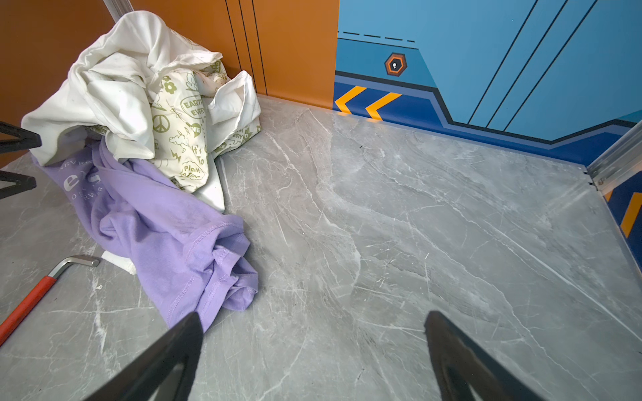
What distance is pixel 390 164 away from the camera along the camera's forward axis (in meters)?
0.458

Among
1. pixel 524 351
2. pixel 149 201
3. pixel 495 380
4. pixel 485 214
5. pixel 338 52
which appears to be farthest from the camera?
pixel 338 52

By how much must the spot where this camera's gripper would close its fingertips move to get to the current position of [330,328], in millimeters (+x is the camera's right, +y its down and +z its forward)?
(22, 109, 188)

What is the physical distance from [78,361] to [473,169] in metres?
0.665

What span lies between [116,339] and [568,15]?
780 millimetres

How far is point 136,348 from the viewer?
27.4cm

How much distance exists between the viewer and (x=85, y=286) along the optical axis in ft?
1.049

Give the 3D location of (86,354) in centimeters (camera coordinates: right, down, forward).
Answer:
(-27.2, 18.0, 26.9)

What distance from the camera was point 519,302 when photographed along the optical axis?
0.300 m

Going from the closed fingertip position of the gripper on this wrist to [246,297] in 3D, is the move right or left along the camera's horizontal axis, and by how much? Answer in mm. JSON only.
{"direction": "left", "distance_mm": 87}

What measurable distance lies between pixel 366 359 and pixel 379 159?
0.330m

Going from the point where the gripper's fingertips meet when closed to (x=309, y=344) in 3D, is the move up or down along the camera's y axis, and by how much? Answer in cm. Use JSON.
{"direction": "down", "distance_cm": 12.1}

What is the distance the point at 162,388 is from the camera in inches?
2.99

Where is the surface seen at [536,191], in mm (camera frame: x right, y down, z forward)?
(411, -4, 414)

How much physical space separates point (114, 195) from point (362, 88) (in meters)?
0.546

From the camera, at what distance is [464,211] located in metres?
0.388

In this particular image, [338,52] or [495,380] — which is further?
[338,52]

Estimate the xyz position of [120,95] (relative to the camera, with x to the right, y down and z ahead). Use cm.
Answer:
(-31.5, -15.1, 36.9)

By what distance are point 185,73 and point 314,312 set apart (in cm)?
39.9

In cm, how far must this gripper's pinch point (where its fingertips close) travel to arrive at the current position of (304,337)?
21.7

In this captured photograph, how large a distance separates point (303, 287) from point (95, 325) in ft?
0.879

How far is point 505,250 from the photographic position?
1.130ft

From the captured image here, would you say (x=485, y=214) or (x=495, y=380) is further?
(x=485, y=214)

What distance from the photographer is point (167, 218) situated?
33.7 centimetres

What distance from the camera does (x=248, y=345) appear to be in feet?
0.901

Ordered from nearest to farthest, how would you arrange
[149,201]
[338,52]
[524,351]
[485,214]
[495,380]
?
[495,380], [524,351], [149,201], [485,214], [338,52]

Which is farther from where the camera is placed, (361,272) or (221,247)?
(361,272)
